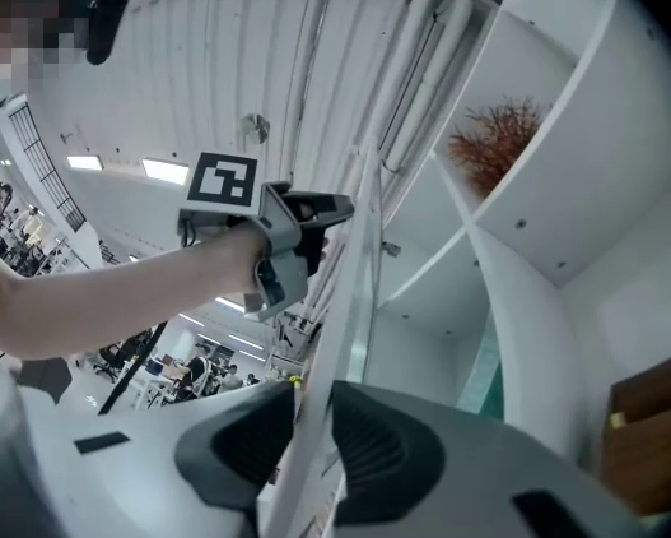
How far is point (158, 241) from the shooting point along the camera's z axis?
9.108 feet

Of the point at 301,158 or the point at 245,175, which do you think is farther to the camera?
the point at 301,158

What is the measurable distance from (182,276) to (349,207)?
0.19 m

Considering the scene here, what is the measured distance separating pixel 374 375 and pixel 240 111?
6.133 ft

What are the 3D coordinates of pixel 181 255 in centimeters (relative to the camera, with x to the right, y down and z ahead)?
(-12.6, -1.3, 12.9)

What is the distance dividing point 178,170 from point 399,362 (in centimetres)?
202.1

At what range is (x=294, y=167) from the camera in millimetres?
1553

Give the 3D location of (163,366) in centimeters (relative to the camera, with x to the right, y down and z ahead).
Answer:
(-294.4, 166.2, 229.7)

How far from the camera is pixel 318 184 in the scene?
5.329 feet

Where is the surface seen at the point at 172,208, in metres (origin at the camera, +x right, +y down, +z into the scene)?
(-2.243, -0.904, 2.095)

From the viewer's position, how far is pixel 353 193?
1.20 metres

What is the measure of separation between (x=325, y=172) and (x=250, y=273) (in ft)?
5.21

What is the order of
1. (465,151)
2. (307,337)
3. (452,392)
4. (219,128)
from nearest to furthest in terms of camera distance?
(465,151), (452,392), (219,128), (307,337)

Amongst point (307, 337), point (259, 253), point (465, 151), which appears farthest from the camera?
point (307, 337)

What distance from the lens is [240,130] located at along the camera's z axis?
1.30 metres

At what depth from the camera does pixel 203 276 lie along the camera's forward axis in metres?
0.14

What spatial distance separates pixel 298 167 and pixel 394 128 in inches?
32.07

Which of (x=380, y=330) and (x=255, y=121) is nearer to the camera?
(x=380, y=330)

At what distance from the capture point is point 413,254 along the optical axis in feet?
1.96

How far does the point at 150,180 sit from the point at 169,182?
670 mm

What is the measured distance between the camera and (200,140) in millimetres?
1373

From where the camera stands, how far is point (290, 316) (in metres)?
3.62
